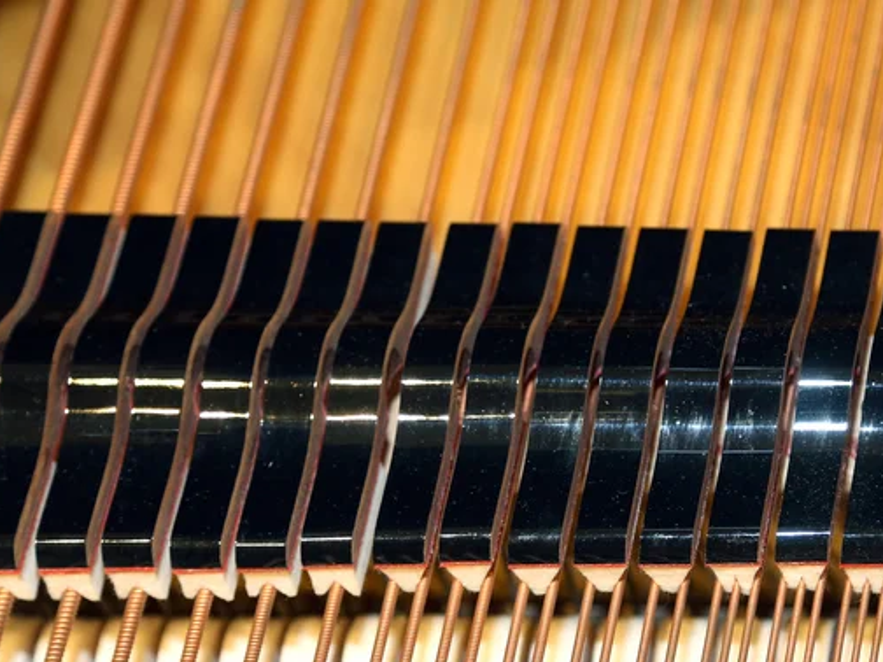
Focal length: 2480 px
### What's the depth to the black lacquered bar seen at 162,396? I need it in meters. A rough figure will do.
0.44

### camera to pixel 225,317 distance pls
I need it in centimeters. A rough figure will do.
45

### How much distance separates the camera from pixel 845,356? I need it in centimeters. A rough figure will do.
45

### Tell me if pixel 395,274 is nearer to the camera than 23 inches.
Yes.

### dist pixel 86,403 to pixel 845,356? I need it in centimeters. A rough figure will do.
14

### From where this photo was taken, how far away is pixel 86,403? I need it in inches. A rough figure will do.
17

